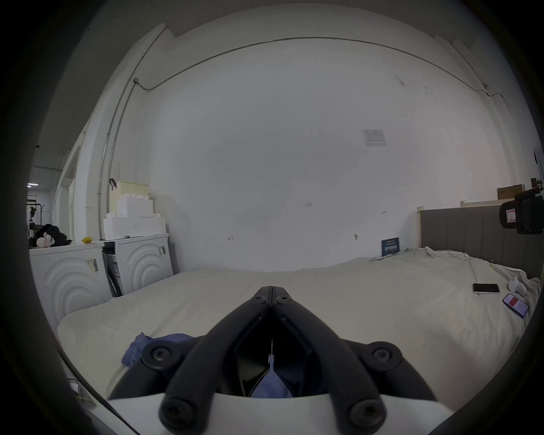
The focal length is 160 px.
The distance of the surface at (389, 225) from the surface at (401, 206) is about 192 mm.
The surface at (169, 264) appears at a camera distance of 1194 mm.
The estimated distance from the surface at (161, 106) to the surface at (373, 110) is 2470 mm.
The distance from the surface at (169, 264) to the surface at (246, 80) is 1947 mm.
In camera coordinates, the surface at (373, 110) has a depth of 1062 mm.
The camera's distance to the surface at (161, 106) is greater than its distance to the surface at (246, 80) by 197 mm.
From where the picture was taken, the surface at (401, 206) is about 1041 mm away.
